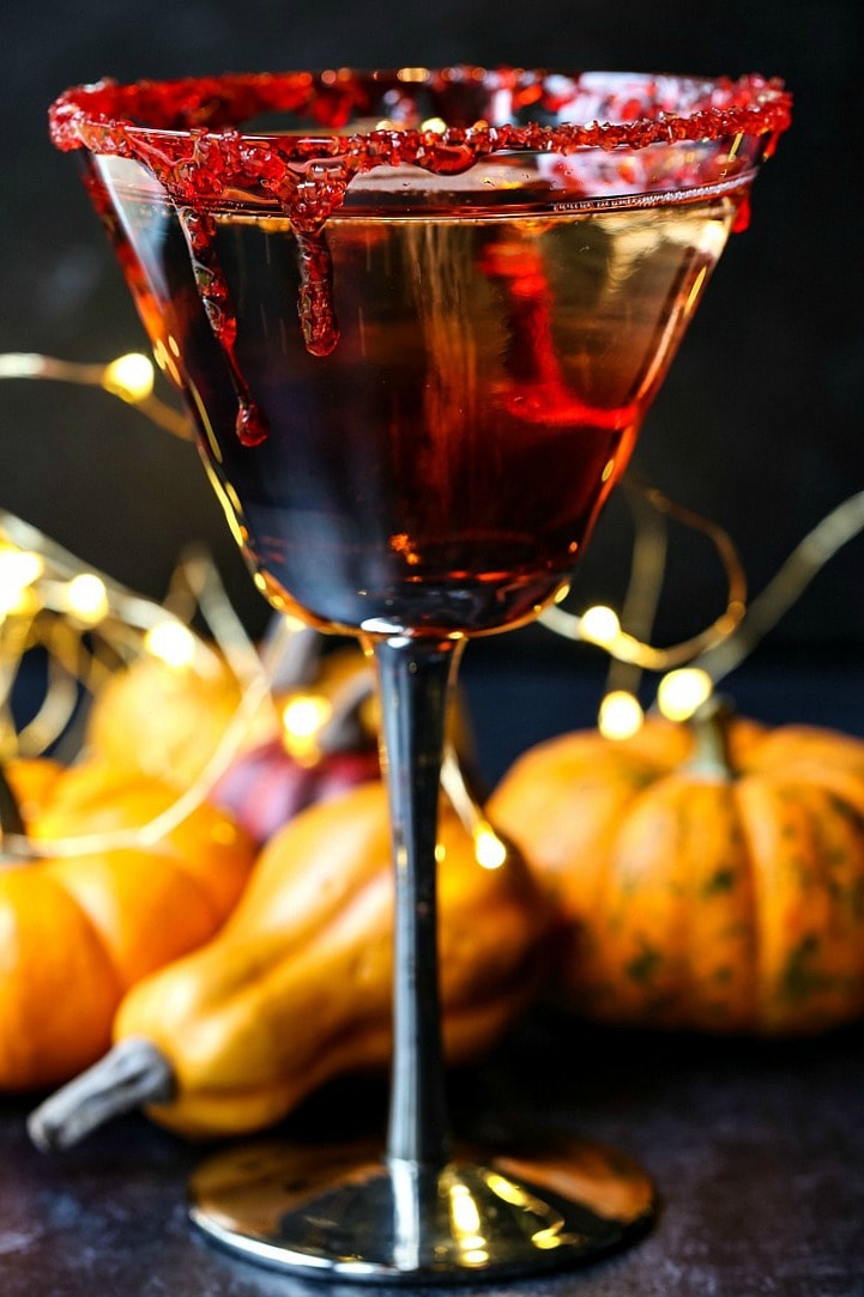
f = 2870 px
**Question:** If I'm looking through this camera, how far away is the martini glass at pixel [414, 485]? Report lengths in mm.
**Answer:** 405

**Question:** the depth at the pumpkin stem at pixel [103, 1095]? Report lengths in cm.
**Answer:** 46.1

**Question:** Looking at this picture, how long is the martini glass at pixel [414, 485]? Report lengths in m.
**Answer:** 0.172

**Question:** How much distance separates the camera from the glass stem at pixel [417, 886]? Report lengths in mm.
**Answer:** 443

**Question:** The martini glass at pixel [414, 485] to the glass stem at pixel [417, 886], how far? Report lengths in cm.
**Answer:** 7.1

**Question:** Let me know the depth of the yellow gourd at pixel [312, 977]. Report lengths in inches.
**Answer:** 18.5

